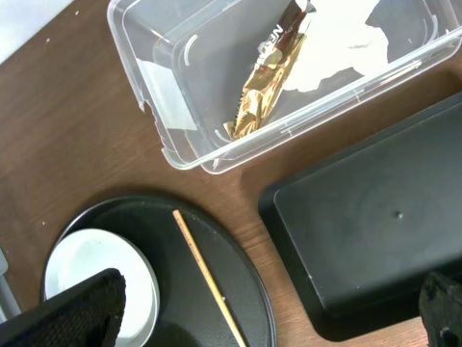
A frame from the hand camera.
Question: how far sideways is the shallow black rectangular tray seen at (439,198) from the tool tip
[centimeters] Round it. Leave out the unit. Use signs: + is right.
Answer: +18

Question: How deep is the shallow black rectangular tray relative to the fingertips, in the gripper's pointing direction (centimeters)? Round it. Leave out the unit.
Answer: 22

